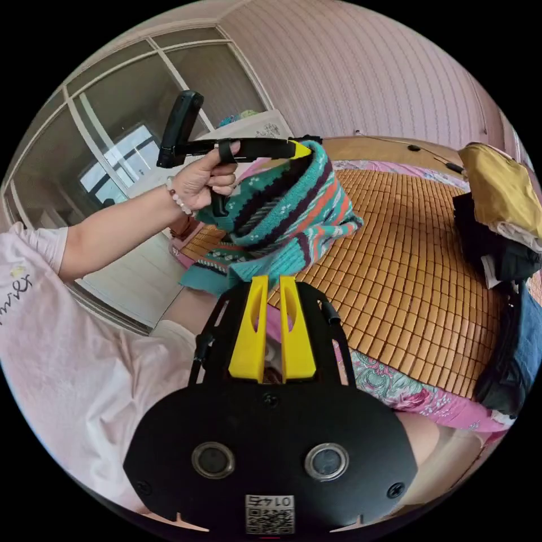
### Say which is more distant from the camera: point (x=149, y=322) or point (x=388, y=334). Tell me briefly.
Point (x=149, y=322), I'd say.

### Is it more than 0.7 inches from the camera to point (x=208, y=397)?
yes

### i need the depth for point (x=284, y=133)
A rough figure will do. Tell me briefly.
64 inches from the camera.

